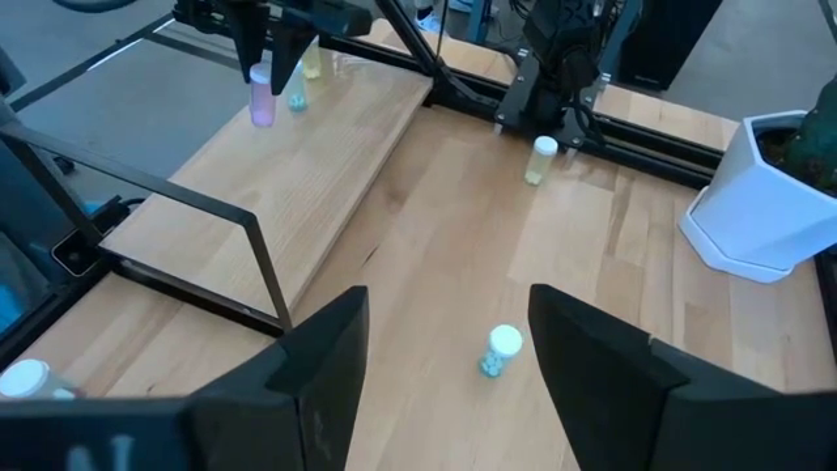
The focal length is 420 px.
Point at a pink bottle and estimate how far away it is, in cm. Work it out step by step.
Location: (263, 100)
Endpoints: (262, 62), (262, 126)
Size in the image = 126 - 62 = 64 px
True size ≈ 6.6 cm
Depth = focal length · true size / size in the image = 420 · 6.6 / 64 = 43.3 cm
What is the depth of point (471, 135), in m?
0.606
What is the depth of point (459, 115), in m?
0.631
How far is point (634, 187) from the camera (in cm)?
56.4
